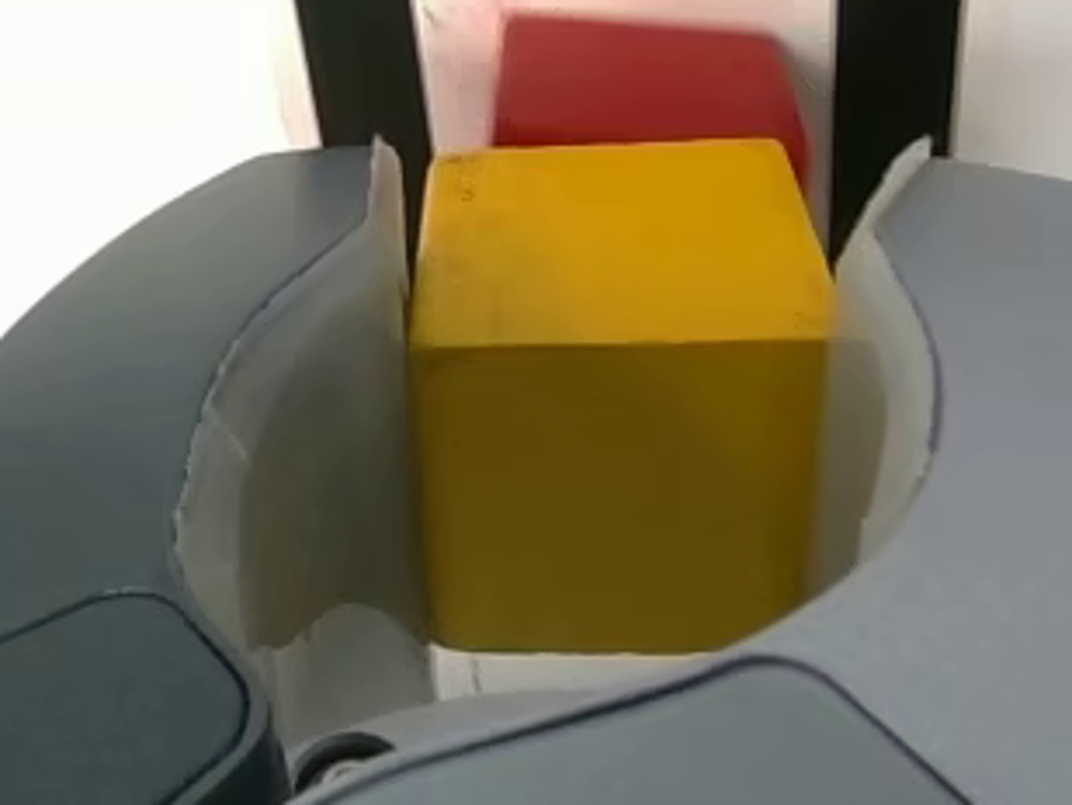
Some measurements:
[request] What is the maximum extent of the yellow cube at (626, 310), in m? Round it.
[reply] 0.05 metres
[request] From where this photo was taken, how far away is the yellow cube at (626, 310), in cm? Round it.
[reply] 12 centimetres
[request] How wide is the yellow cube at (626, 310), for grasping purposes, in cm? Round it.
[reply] 3 centimetres
